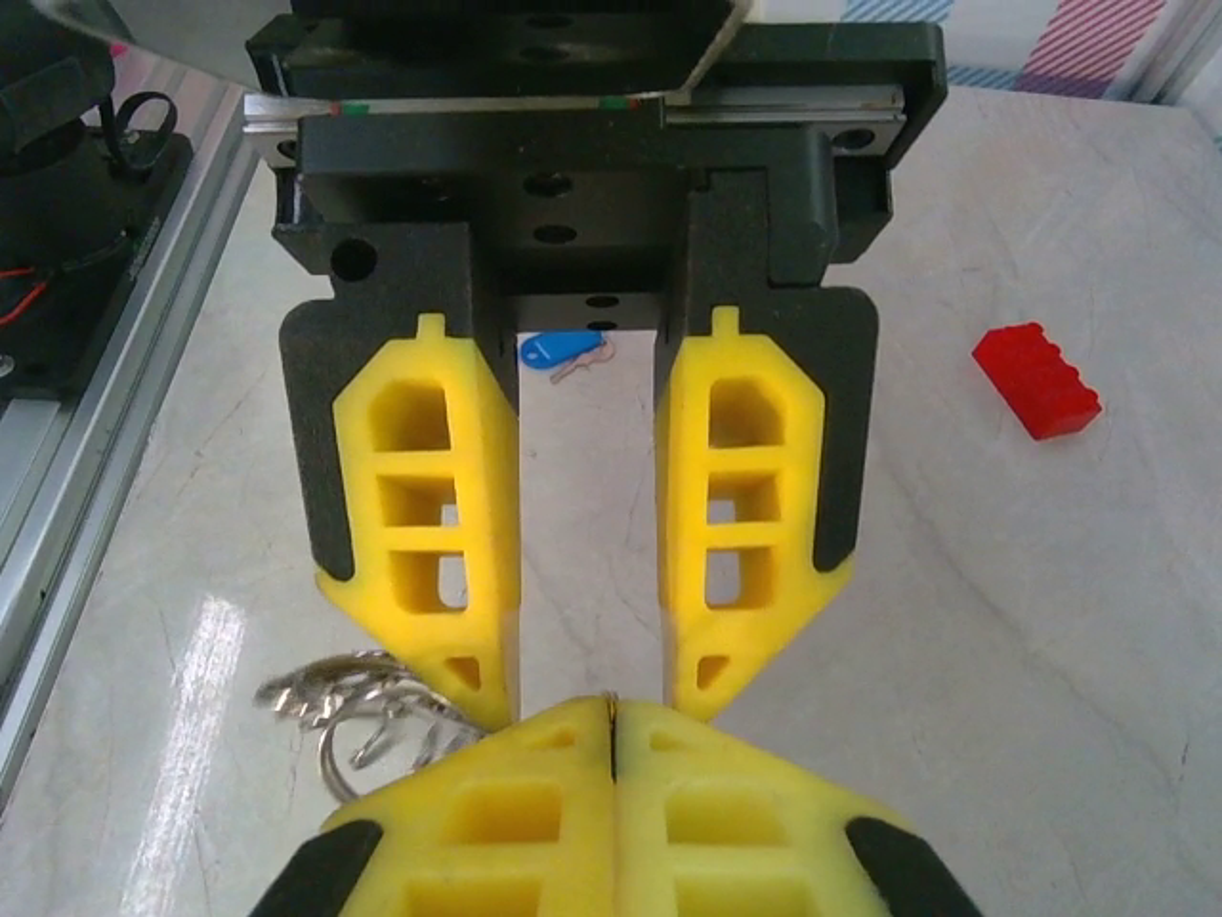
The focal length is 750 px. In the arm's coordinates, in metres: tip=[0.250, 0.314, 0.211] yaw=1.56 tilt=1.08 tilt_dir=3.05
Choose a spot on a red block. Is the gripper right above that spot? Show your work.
Red block: pixel (1045, 392)
Going straight down, the gripper lands at: (523, 898)
Offset right in the image ≈ 0.256 m
Offset up in the image ≈ 0.228 m
Image right, in the arm's axes = (cos(yaw), sin(yaw)) = (cos(1.56), sin(1.56)) = (0.011, 1.000)
Image up, in the arm's axes = (-sin(yaw), cos(yaw)) = (-1.000, 0.011)
Move = offset right × image right + offset up × image up = 0.256 × (0.011, 1.000) + 0.228 × (-1.000, 0.011) = (-0.225, 0.259) m
Goal = tip + move = (0.250, 0.314) + (-0.225, 0.259) = (0.025, 0.573) m
Distance to move = √((-0.225)² + 0.259²) = 0.343 m
Lined up (within 0.02 m)? 0.343 ≥ 0.02, so no
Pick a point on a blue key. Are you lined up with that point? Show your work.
Blue key: pixel (548, 348)
Going straight down, the gripper lands at: (523, 898)
Offset right in the image ≈ -0.002 m
Offset up in the image ≈ 0.248 m
Image right, in the arm's axes = (cos(yaw), sin(yaw)) = (cos(1.56), sin(1.56)) = (0.011, 1.000)
Image up, in the arm's axes = (-sin(yaw), cos(yaw)) = (-1.000, 0.011)
Move = offset right × image right + offset up × image up = -0.002 × (0.011, 1.000) + 0.248 × (-1.000, 0.011) = (-0.248, 0.001) m
Goal = tip + move = (0.250, 0.314) + (-0.248, 0.001) = (0.002, 0.315) m
Distance to move = √((-0.248)² + 0.001²) = 0.248 m
Lined up (within 0.02 m)? 0.248 ≥ 0.02, so no
